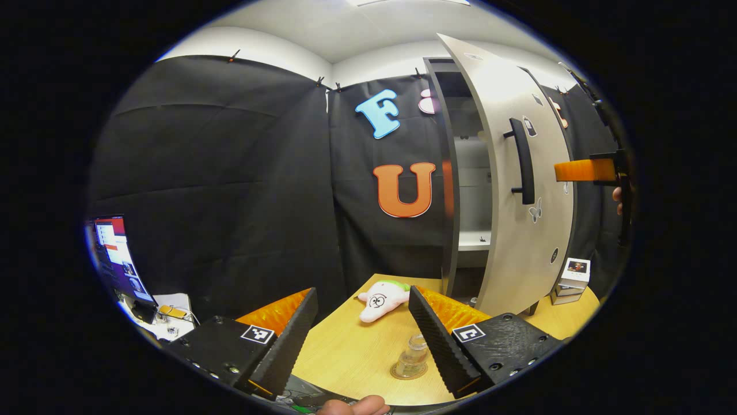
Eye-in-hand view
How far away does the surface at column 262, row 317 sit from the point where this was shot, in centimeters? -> 8.1 centimeters
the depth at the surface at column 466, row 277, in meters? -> 0.542 meters
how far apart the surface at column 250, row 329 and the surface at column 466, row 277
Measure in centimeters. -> 66.4 centimeters
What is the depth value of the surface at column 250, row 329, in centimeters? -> 6.1 centimeters
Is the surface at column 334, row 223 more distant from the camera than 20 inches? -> yep
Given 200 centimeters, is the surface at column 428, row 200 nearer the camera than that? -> yep
